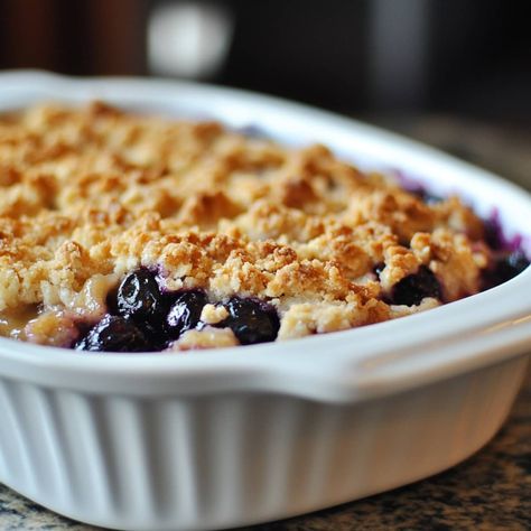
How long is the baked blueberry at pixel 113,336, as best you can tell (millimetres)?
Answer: 14
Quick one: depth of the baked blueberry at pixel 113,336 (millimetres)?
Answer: 293
